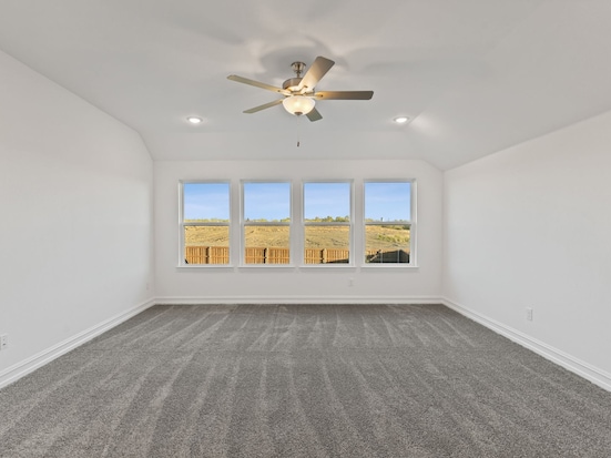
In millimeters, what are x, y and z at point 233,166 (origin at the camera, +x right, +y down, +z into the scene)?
(-1206, -1034, 4813)

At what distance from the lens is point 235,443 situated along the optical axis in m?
1.67

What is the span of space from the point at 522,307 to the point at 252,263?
3.66 metres

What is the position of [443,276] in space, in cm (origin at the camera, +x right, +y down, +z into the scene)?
(223, 78, 483)

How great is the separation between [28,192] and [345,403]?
122 inches

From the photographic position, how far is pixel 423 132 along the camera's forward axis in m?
4.04

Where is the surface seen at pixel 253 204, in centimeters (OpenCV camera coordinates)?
(-89, -42, 492)

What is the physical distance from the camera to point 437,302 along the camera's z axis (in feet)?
15.8

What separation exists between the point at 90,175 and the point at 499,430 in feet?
13.9

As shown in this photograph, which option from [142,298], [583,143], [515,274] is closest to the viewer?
[583,143]

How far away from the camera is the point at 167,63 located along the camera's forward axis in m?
2.42

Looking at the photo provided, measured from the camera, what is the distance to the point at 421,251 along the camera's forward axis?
487 cm

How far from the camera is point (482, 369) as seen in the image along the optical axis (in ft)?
8.58

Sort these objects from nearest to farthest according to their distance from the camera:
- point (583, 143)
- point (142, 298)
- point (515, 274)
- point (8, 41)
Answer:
point (8, 41)
point (583, 143)
point (515, 274)
point (142, 298)

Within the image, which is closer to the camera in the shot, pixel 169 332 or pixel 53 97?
pixel 53 97

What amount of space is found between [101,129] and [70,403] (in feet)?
9.33

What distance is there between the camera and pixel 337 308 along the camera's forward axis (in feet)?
14.8

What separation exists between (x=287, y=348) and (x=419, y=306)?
258cm

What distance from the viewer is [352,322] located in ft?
12.8

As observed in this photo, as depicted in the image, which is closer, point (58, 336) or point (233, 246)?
point (58, 336)

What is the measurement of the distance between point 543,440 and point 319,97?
274cm

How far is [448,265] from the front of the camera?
185 inches
